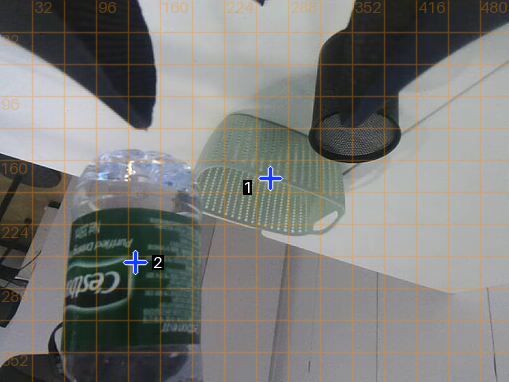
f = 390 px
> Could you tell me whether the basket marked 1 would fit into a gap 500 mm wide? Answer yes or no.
Yes.
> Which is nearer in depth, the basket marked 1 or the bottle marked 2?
The bottle.
